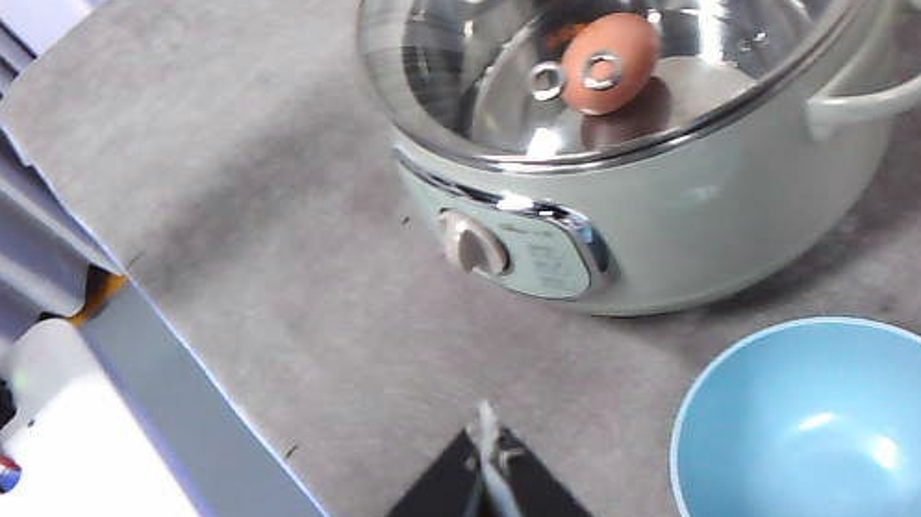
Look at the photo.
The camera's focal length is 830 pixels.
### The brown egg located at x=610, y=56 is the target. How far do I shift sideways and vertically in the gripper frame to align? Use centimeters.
6.1 centimeters to the right, 2.9 centimeters up

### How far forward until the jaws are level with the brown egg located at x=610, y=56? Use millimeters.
309 millimeters

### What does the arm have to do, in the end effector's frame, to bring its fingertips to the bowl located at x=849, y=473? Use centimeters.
15.2 centimeters to the right, 12.7 centimeters down, 18.3 centimeters forward

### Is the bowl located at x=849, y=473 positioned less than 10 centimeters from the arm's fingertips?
no

